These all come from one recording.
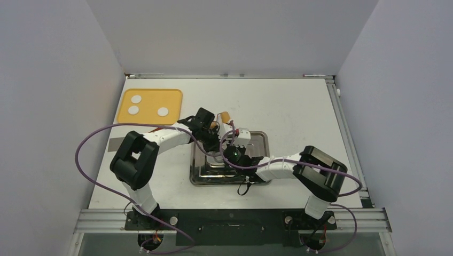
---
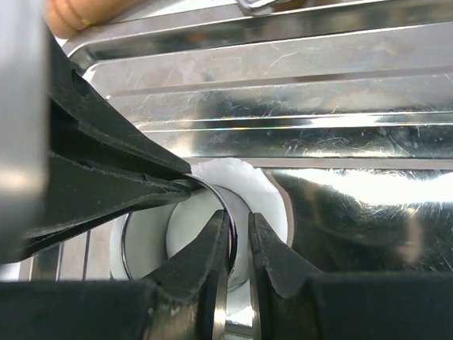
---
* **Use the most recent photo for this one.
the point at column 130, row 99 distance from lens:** 0.222 m.
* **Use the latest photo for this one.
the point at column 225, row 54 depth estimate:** 0.196 m.
